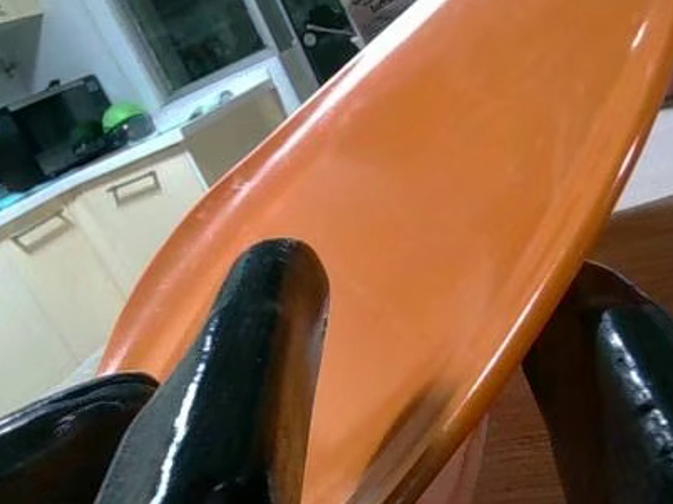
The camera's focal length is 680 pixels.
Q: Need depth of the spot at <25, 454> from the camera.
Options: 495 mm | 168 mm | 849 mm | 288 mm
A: 168 mm
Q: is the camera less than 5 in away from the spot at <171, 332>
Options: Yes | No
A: No
